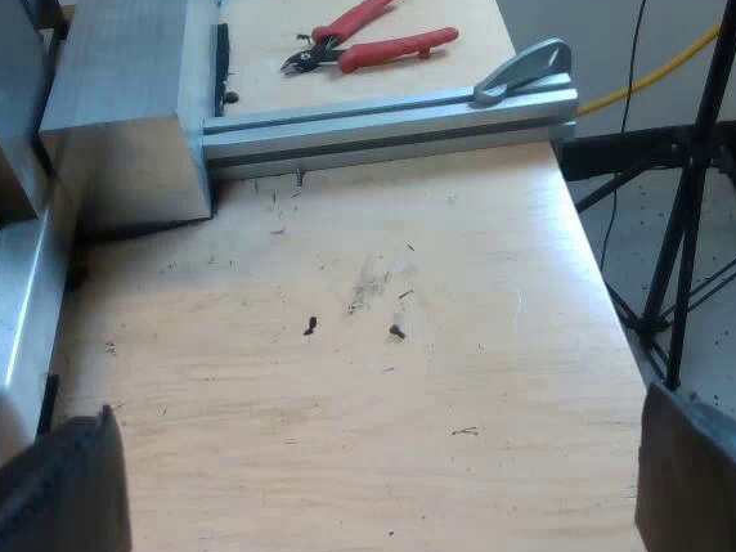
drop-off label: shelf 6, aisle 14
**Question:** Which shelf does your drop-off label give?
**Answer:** The label gives shelf 6.

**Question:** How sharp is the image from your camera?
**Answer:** Slightly soft and grainy

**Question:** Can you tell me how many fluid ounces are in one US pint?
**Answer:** 16 fluid ounces

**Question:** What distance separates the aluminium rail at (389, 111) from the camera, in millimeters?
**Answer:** 523

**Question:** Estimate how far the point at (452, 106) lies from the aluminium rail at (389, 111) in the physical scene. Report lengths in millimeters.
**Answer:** 42

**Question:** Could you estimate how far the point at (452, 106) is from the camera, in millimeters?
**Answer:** 518

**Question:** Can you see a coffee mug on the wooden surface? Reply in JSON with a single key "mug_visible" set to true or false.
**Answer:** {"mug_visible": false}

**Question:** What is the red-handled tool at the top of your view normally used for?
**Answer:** It is normally used for cutting wire or trimming small pieces of plastic.

